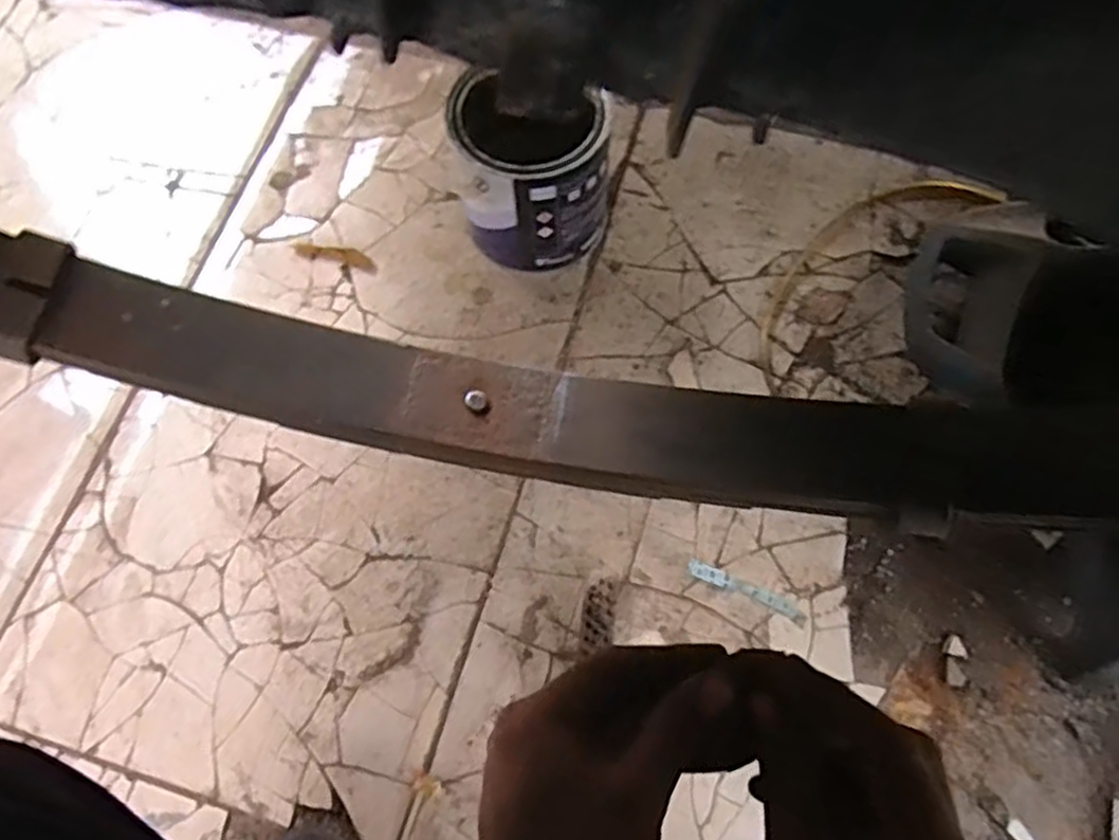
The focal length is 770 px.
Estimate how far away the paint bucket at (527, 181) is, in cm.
73.2
